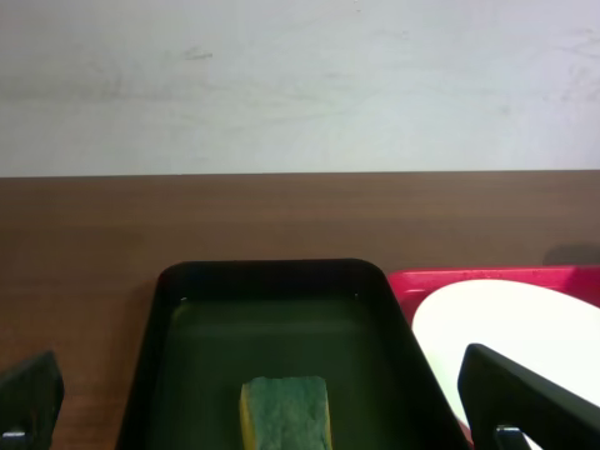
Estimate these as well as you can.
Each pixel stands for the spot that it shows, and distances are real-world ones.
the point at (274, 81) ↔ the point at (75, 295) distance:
0.38 meters.
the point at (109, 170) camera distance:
0.59 meters.
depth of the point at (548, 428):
0.07 meters.
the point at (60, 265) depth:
0.39 meters.
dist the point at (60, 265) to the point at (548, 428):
0.43 meters.
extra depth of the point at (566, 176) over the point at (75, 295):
0.32 meters.
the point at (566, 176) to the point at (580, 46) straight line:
0.19 meters.
